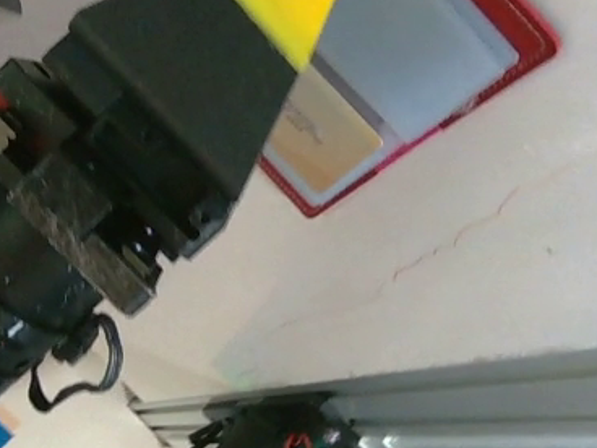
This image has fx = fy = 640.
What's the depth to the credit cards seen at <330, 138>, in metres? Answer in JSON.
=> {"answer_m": 0.295}
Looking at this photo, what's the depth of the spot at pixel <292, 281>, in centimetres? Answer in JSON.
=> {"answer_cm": 40.5}
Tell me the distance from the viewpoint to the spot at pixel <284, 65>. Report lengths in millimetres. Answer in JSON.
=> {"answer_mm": 159}
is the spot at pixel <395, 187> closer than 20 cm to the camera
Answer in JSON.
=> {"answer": false}
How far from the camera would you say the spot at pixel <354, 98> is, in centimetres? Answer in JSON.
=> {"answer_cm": 27.1}
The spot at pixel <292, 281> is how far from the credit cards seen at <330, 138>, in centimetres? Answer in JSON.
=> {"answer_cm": 13.4}
